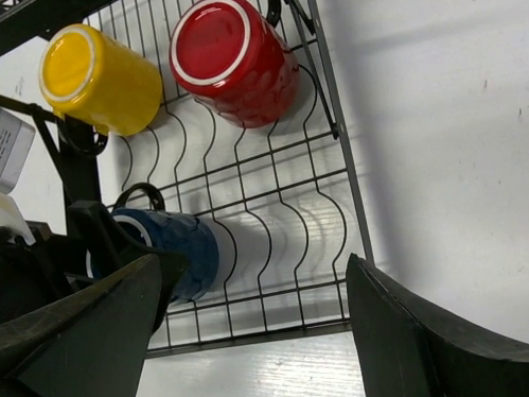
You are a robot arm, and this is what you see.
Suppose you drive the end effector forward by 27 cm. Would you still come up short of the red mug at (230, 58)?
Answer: no
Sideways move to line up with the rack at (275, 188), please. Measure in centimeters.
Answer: 1.3 cm to the right
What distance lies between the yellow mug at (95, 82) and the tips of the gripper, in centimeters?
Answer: ~29.8 cm
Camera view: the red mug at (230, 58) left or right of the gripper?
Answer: left
